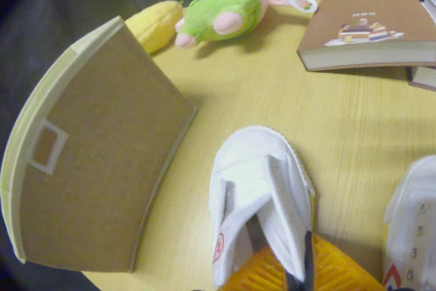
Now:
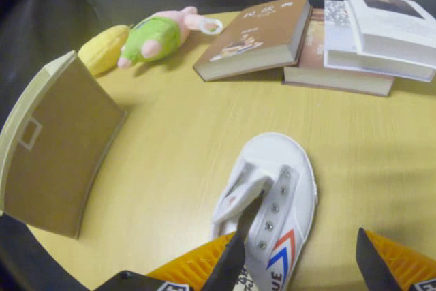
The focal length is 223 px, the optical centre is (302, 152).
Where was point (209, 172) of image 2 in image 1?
[339, 198]
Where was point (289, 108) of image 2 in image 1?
[427, 117]
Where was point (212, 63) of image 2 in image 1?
[327, 49]
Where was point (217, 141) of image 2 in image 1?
[346, 155]
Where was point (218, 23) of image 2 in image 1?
[310, 1]
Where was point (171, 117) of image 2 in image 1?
[267, 116]
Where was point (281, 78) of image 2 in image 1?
[407, 78]
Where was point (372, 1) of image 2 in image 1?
out of view
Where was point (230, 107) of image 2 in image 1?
[355, 109]
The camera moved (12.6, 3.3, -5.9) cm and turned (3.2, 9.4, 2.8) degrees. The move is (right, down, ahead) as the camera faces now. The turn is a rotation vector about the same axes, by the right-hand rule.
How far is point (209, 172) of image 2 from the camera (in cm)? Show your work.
In image 1: (339, 198)
Lens distortion: too large to triangulate
Estimated depth ~ 27.3 cm
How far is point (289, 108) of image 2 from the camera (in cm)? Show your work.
In image 1: (427, 117)
Lens distortion: too large to triangulate
Estimated depth ~ 31.9 cm
